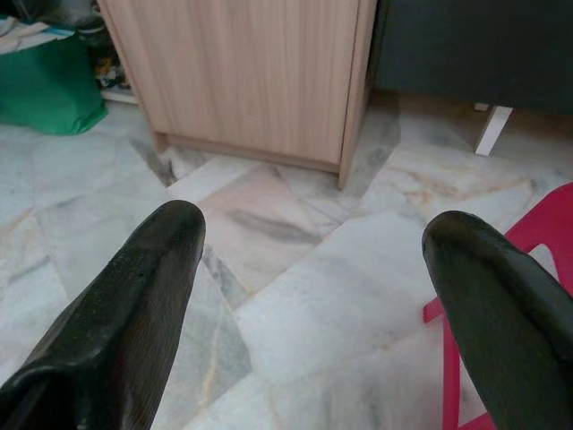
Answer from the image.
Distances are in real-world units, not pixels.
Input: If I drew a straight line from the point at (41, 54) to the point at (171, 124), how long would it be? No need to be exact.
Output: Roughly 43 cm in a straight line.
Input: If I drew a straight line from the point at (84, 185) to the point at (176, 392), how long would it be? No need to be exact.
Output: Roughly 65 cm in a straight line.
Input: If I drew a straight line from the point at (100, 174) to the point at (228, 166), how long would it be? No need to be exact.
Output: Roughly 37 cm in a straight line.
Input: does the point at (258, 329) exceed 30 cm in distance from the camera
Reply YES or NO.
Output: YES.
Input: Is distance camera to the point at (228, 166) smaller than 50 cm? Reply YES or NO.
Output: NO.
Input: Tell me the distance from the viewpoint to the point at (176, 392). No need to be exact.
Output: Close to 67 cm.
